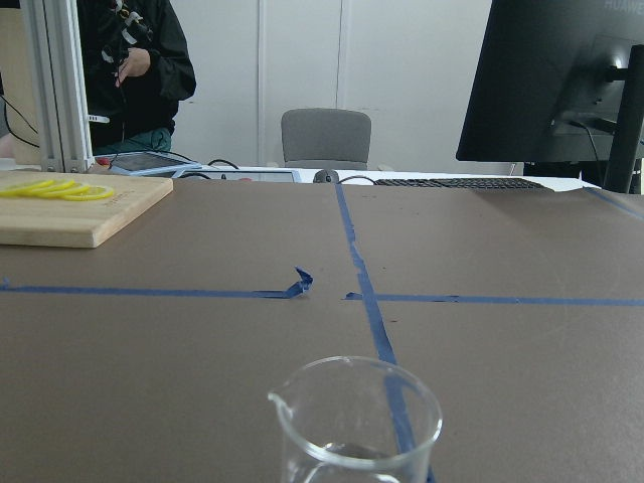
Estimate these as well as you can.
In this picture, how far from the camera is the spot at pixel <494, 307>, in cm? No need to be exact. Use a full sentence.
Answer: From the lens, the spot at pixel <494, 307> is about 35cm away.
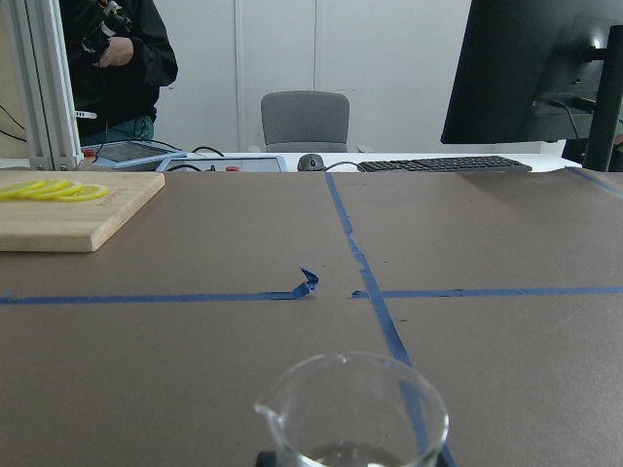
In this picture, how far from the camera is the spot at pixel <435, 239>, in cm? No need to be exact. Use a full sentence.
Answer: From the lens, the spot at pixel <435, 239> is about 45cm away.
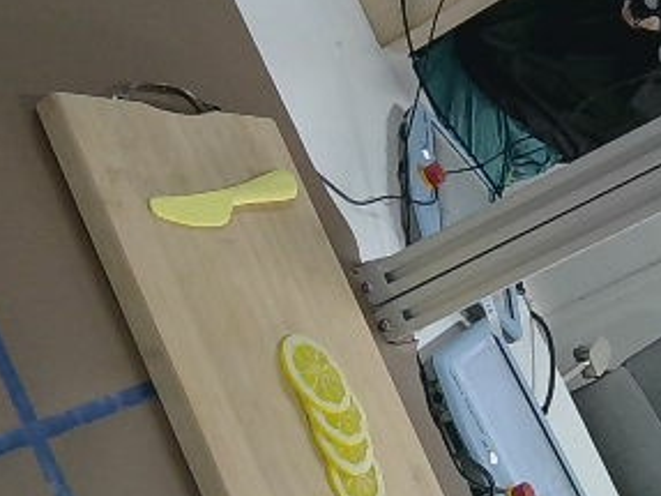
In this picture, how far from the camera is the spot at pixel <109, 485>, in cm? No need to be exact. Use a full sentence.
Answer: From the lens, the spot at pixel <109, 485> is about 53cm away.
